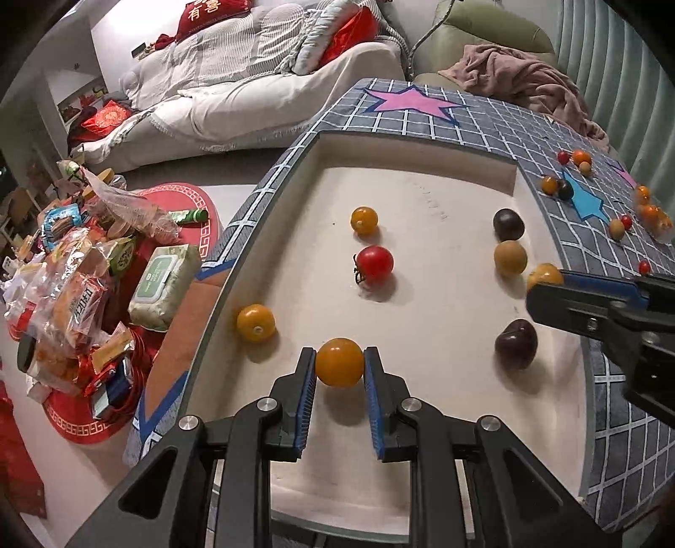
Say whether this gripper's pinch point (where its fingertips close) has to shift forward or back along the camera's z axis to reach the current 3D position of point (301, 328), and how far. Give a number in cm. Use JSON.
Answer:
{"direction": "forward", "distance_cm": 2.0}

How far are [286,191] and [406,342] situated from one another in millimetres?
136

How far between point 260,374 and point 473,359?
0.121 meters

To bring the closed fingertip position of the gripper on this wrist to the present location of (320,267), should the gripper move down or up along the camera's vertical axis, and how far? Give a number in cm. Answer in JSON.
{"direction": "up", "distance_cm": 4.8}

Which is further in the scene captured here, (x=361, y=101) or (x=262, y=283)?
(x=361, y=101)

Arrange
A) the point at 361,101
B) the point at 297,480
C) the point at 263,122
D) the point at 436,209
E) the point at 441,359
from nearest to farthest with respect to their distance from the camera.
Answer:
the point at 297,480 < the point at 441,359 < the point at 436,209 < the point at 361,101 < the point at 263,122

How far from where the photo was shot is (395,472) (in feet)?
0.341

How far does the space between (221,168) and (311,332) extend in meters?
1.453

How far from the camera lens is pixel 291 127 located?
0.926 m

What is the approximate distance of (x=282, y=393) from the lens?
8.6 cm

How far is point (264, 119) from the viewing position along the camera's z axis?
0.911 meters

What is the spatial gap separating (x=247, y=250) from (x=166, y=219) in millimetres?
473

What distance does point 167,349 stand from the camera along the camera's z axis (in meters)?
0.143

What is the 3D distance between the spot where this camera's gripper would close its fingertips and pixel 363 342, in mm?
19

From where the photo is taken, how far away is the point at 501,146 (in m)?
0.278

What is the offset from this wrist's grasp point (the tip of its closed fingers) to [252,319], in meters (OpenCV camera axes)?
(-0.047, -0.018, 0.004)

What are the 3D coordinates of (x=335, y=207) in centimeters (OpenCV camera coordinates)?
(-0.4, -6.6, 20.6)

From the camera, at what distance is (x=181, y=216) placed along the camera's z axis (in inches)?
20.33

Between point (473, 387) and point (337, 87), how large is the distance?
3.231 ft

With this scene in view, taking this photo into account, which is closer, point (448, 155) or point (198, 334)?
point (198, 334)

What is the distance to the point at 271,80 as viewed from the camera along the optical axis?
84.0 centimetres

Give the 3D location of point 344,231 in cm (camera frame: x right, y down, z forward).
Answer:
(0.3, -4.2, 18.9)

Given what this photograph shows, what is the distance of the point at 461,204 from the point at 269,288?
173mm

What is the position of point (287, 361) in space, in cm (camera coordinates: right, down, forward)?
(-2.9, 4.1, 14.0)

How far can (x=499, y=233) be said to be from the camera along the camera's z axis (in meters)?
0.173

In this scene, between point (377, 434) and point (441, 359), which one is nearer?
point (377, 434)

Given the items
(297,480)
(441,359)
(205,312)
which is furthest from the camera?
(205,312)
